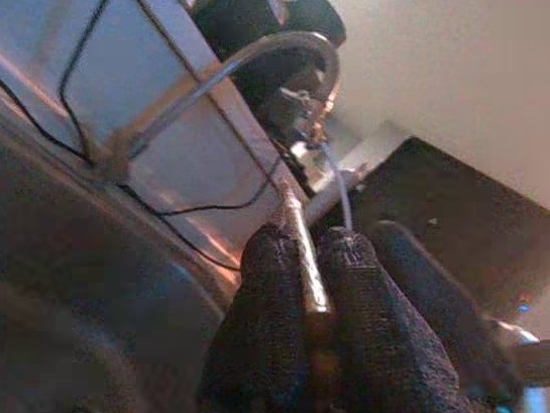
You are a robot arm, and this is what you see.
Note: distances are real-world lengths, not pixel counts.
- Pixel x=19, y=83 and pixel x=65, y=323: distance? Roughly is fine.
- ~30 cm
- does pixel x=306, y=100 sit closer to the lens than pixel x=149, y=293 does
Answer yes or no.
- yes
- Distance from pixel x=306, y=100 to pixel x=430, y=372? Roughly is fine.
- ~41 cm
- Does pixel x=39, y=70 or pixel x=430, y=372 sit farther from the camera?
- pixel x=39, y=70
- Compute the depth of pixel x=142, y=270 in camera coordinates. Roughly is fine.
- ~56 cm
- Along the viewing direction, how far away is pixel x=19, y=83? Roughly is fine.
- ~45 cm
